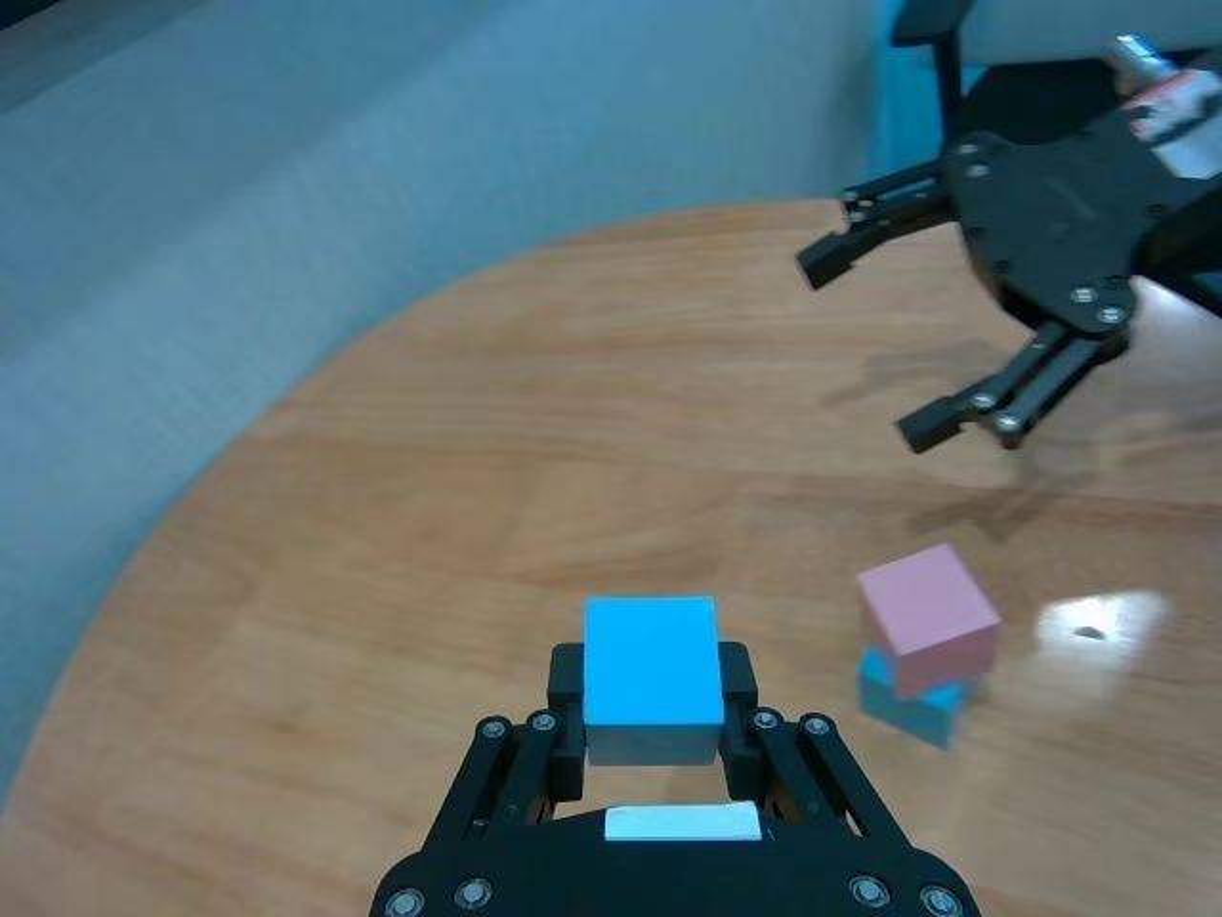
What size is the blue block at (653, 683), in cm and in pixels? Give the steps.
True size ~ 3.5 cm
Endpoints: (653, 598), (653, 765)
Size in pixels = 765 - 598 = 167 px
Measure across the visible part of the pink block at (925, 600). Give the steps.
True size ~ 3.8 cm
Endpoints: (910, 557), (954, 680)
Size in pixels = sqrt((954 - 910)**2 + (680 - 557)**2) = 131 px
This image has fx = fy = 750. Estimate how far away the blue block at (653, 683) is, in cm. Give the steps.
Distance from the camera = focal length * true size / size in pixels = 750 * 3.5 / 167 = 15.7 cm
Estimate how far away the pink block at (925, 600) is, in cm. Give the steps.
Distance from the camera = focal length * true size / size in pixels = 750 * 3.8 / 131 = 21.8 cm
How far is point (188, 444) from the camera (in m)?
0.478
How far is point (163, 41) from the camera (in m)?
0.408
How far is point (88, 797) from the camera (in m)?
0.338
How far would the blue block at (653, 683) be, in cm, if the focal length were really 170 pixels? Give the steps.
Distance from the camera = focal length * true size / size in pixels = 170 * 3.5 / 167 = 3.6 cm
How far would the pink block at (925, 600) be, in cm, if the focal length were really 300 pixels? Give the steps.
Distance from the camera = focal length * true size / size in pixels = 300 * 3.8 / 131 = 8.7 cm
